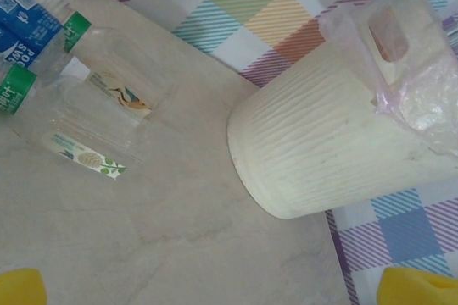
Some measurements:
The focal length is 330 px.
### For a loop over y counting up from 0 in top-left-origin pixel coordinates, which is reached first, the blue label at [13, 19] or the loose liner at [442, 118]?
The blue label.

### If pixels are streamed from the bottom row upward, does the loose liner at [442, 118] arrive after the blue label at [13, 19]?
No.

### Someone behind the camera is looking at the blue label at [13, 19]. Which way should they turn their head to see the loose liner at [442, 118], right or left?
Right.

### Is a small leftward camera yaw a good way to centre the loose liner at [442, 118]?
No.

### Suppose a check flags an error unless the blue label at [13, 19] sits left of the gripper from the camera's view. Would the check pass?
Yes.

